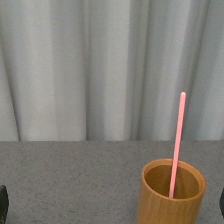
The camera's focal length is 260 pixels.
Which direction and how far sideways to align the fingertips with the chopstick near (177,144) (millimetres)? 115 millimetres to the right
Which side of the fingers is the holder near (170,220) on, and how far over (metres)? 0.093 metres to the right
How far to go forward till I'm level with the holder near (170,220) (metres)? Roughly 0.147 metres
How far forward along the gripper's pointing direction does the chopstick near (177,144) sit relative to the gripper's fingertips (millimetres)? Roughly 225 millimetres
